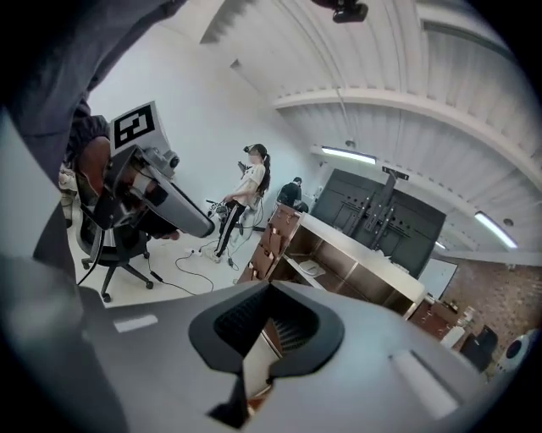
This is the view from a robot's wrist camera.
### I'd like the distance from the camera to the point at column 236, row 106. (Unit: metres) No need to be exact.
1.9 meters

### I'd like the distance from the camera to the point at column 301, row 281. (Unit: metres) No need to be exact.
1.1 meters

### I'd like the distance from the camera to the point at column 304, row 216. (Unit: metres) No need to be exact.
0.8 meters

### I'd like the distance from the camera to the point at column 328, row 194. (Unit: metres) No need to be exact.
1.3 meters

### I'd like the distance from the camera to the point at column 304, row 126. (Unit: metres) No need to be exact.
2.8 meters

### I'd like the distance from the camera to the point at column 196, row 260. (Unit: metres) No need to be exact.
1.4 meters

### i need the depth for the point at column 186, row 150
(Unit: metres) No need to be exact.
1.7 meters

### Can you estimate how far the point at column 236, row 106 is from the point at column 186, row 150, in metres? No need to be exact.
1.2 meters

